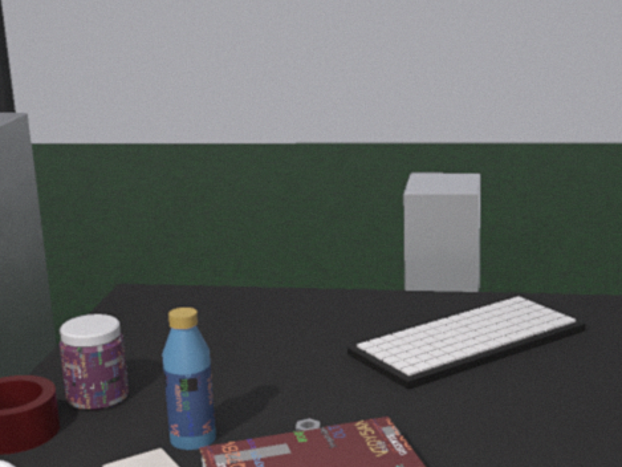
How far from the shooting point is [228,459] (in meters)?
1.077

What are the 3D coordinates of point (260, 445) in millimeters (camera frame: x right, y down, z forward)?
(-53, 221, 1103)

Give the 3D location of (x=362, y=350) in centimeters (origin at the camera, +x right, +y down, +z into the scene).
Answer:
(6.7, 15.2, 136.5)

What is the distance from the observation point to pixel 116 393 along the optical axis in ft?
4.143

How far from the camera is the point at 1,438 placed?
45.75 inches

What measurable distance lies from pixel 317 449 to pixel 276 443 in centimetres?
4.5

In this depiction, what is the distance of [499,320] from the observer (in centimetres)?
143.7

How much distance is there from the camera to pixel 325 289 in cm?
162.6

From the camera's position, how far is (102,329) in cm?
124.7

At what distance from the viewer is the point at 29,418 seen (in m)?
1.167

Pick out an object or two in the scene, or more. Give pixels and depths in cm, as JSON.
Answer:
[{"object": "jar", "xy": [93, 362], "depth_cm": 123.8}]

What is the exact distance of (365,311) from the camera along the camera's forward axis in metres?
1.535
